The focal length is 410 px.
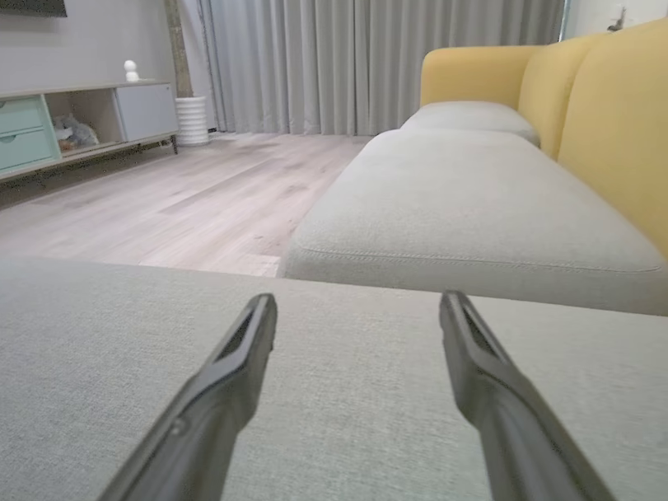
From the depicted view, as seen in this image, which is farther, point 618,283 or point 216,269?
point 216,269

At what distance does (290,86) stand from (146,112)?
142.3 centimetres

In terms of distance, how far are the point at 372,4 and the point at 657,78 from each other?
3.071 meters

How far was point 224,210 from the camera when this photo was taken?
1843 millimetres

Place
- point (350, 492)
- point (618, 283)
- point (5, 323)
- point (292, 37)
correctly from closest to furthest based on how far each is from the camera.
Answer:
point (350, 492), point (5, 323), point (618, 283), point (292, 37)

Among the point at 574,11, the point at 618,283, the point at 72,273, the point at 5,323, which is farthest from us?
the point at 574,11

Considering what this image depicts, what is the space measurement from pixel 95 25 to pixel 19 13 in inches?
23.53

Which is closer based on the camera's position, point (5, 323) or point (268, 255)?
point (5, 323)

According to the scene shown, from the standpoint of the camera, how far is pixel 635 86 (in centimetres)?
80.9

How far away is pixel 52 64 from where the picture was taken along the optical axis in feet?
8.139

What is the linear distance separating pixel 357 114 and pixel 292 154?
39.52 inches

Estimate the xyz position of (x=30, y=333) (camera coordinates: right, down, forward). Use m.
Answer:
(-0.245, 0.067, 0.330)

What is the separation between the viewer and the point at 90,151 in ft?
7.734

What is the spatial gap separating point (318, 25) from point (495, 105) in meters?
1.889

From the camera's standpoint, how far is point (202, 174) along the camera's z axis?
248.9 centimetres

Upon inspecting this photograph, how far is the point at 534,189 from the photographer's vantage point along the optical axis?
734 millimetres

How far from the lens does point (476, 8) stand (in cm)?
309.9

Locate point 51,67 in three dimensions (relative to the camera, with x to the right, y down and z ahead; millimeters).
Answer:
(-1662, -1078, 2472)

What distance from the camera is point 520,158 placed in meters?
0.990

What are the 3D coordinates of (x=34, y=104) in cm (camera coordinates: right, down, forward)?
(-144.9, -70.6, 202.7)

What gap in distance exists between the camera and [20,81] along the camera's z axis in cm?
231.4

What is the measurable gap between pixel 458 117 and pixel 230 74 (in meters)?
2.656
